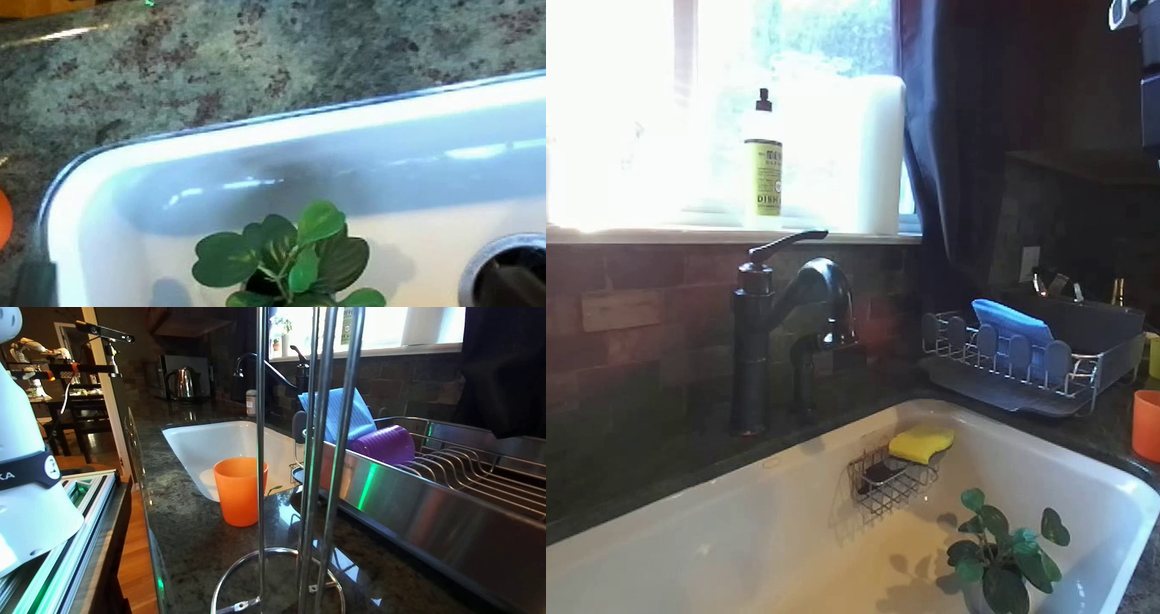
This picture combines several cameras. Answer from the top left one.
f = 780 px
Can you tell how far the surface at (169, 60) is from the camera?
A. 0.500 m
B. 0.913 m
A
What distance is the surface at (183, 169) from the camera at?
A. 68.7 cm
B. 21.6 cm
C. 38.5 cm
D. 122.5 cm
A
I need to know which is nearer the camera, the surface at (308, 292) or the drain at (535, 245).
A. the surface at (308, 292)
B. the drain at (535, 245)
A
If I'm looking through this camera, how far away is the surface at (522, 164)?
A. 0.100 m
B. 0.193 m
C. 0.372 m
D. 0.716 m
D
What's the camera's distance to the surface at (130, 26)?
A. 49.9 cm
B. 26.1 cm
A
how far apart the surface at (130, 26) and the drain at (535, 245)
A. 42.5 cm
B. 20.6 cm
A
